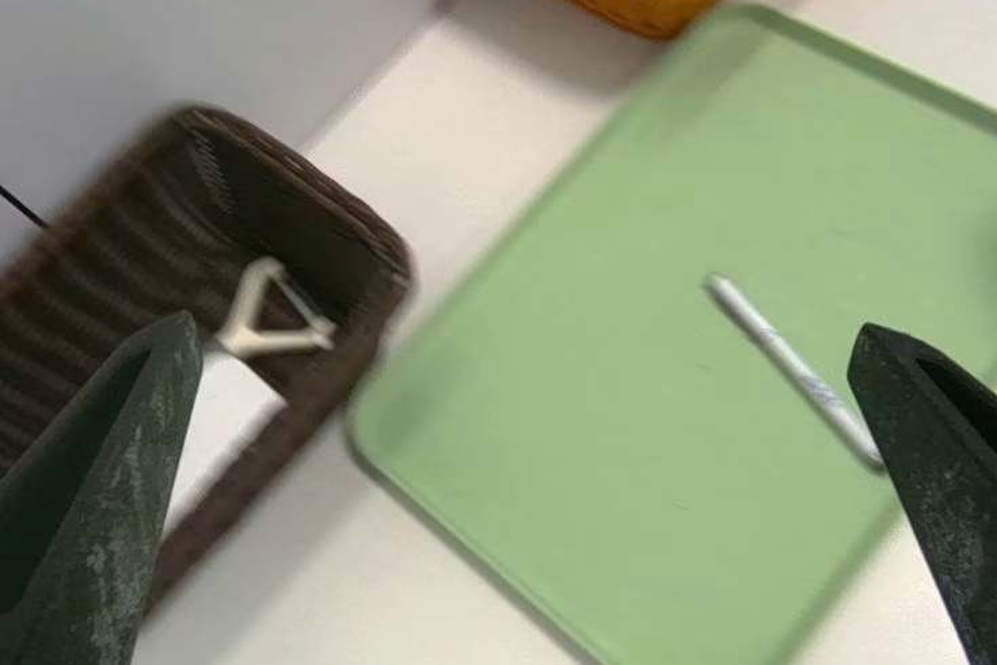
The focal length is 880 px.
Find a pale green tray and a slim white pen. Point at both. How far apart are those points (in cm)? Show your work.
Pale green tray: pixel (579, 418), depth ~ 48.5 cm
Slim white pen: pixel (723, 289), depth ~ 49.3 cm
Gap across the image ~ 11.0 cm
Depth gap = 49.3 - 48.5 = 0.8 cm
Distance = sqrt(gap across the image**2 + depth gap**2) = sqrt(11.0**2 + 0.8**2) = 11.0 cm
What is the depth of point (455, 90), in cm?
59.8
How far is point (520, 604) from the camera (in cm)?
45.6
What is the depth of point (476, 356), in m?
0.512
